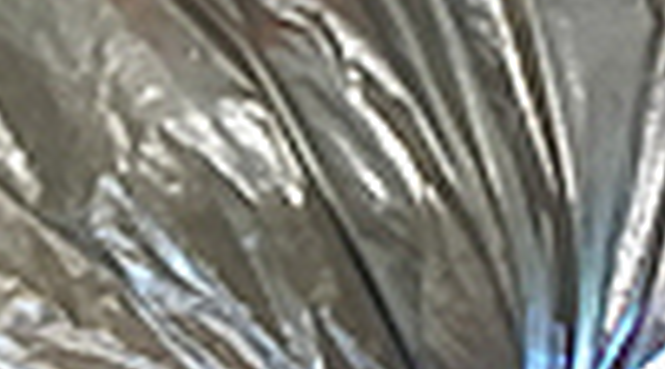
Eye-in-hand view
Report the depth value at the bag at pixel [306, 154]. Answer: It's roughly 12.5 centimetres from the lens.
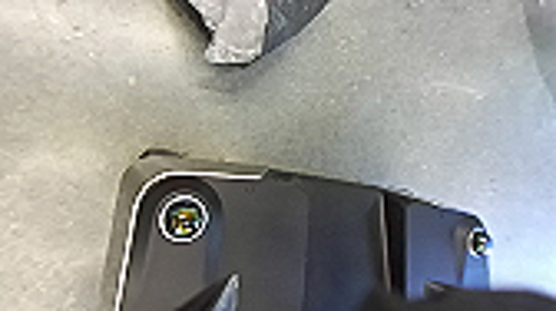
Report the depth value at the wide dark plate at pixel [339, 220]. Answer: It's roughly 51.1 centimetres from the lens.
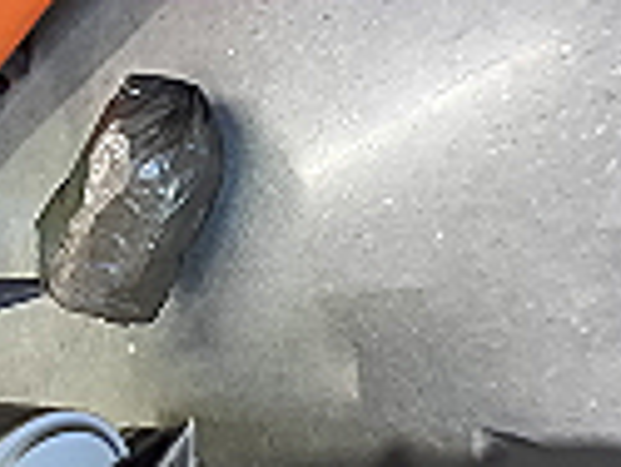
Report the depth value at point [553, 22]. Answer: It's roughly 48.7 centimetres from the lens.
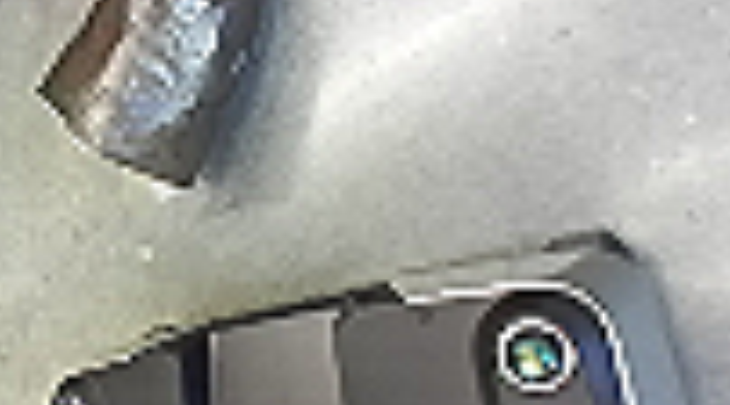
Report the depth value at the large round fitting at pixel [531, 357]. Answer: It's roughly 49.1 centimetres from the lens.
